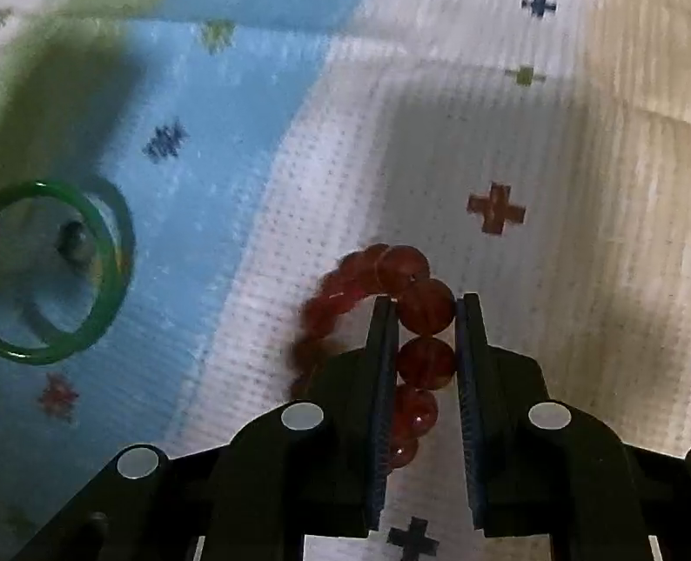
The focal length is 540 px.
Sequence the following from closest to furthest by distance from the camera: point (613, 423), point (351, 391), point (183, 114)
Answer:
point (351, 391) < point (613, 423) < point (183, 114)

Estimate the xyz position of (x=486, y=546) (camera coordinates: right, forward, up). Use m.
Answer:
(0.039, 0.147, -0.084)

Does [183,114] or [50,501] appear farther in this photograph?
[183,114]

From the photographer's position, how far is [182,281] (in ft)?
0.641

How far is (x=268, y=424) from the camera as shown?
7.9cm

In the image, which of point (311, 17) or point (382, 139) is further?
point (311, 17)

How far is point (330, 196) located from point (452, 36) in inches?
3.57

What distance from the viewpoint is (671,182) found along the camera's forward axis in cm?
16.9

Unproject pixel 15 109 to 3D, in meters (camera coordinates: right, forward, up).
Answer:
(-0.185, 0.242, 0.082)

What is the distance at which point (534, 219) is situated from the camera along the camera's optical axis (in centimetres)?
17.5

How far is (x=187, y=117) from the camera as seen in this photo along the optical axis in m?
0.219

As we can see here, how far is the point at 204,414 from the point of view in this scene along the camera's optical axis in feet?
0.584

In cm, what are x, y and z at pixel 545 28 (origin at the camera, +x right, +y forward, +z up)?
(8.6, 20.4, 11.0)

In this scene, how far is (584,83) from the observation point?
18.8 centimetres

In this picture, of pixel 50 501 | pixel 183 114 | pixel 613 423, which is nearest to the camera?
pixel 613 423

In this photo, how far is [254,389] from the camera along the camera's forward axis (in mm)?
177

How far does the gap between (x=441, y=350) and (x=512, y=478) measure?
0.053 m

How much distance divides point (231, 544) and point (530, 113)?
0.180 meters

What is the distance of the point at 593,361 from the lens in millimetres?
158

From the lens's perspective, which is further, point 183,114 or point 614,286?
point 183,114

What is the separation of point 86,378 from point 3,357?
0.157ft

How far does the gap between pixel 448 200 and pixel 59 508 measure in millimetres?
191

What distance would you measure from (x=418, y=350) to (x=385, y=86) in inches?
4.86
